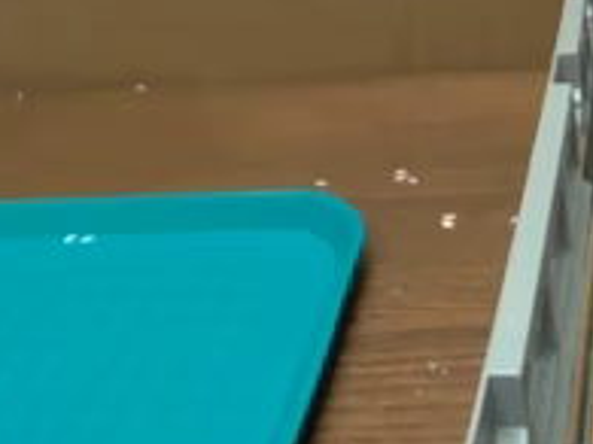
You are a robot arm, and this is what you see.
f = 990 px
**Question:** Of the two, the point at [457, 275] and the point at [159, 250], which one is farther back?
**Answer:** The point at [159, 250].

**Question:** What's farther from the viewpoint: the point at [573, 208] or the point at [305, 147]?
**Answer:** The point at [305, 147].

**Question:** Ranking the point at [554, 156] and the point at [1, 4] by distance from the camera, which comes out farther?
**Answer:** The point at [1, 4].

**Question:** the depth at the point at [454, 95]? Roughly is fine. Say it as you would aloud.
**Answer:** Sixty centimetres.

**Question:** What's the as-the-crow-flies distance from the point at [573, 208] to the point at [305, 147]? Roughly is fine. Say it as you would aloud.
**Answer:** Twenty-seven centimetres.

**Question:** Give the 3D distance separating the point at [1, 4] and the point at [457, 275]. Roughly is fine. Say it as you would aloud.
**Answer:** Forty-three centimetres.

